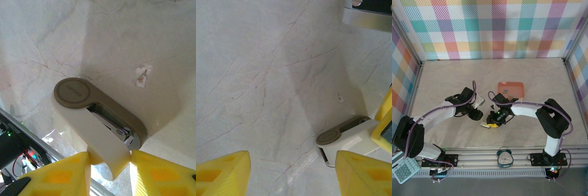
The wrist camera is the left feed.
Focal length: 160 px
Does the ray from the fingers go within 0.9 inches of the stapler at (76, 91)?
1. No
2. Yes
1
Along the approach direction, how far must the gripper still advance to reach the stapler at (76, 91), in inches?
1.1 inches
